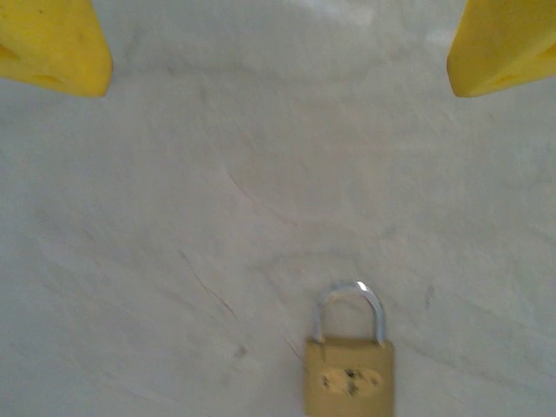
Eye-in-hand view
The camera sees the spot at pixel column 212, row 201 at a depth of 206 millimetres.
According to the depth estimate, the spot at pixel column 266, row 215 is 203 millimetres from the camera.
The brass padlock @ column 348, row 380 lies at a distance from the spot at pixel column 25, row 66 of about 183 millimetres.
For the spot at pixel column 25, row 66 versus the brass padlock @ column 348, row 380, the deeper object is the brass padlock @ column 348, row 380.
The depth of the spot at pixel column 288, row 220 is 202 millimetres.
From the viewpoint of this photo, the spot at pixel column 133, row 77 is 215 millimetres away.
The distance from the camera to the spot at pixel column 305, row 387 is 184 millimetres.
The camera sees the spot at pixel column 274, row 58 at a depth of 208 millimetres.
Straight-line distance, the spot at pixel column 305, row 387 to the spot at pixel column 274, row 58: 192 millimetres.
